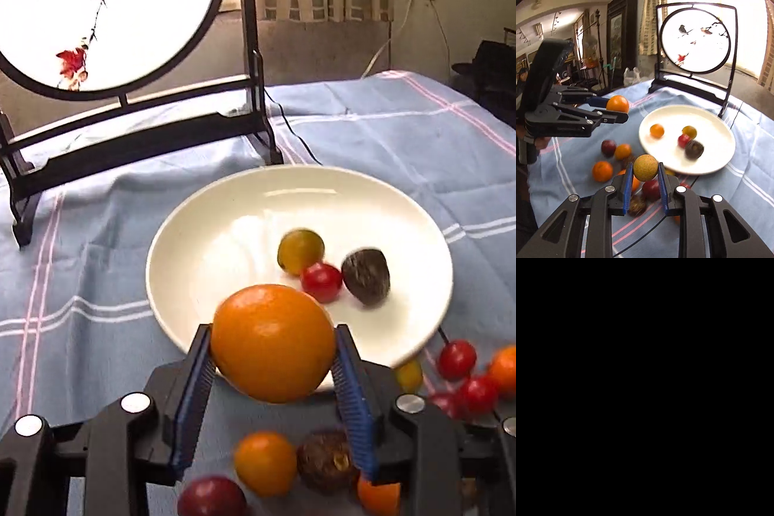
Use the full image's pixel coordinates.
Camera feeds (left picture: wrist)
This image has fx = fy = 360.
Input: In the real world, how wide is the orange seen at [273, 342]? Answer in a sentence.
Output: To grasp the orange seen at [273, 342], the gripper must open about 3.7 cm.
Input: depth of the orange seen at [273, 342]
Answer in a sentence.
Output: From the viewpoint of this photo, the orange seen at [273, 342] is 9.7 cm away.
